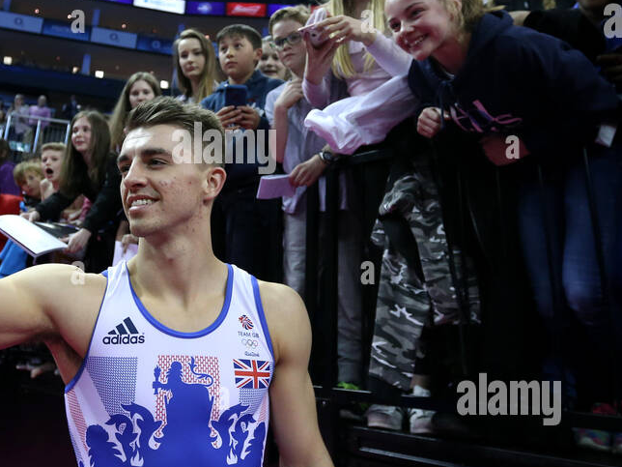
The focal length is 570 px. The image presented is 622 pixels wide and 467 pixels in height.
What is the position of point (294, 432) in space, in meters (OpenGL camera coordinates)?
(-0.07, -0.69, -2.07)

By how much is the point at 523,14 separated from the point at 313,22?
113cm

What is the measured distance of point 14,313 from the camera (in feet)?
5.48

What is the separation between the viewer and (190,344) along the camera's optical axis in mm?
1834

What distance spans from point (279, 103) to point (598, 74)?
1548 mm

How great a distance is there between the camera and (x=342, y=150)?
2844 mm

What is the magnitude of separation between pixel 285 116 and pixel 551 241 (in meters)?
1.56

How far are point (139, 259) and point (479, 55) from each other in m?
1.57

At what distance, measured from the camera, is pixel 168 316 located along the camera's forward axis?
1.90m

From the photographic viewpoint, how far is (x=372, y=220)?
3008 millimetres

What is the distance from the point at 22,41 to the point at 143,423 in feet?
110

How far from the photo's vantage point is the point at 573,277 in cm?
236

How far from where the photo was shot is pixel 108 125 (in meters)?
4.40

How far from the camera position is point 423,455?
2.57 meters

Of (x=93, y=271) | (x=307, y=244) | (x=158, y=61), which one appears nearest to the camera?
(x=307, y=244)

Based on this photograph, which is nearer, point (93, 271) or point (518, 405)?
point (518, 405)

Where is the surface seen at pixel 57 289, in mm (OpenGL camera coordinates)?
(-840, -186, -1808)

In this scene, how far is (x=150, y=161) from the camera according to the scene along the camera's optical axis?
201 centimetres

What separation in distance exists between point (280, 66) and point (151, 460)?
125 inches

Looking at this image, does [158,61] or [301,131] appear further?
[158,61]

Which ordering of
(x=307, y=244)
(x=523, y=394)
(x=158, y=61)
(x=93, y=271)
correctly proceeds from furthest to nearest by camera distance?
(x=158, y=61), (x=93, y=271), (x=307, y=244), (x=523, y=394)

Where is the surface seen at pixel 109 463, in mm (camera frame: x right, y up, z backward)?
(-625, -704, -1742)
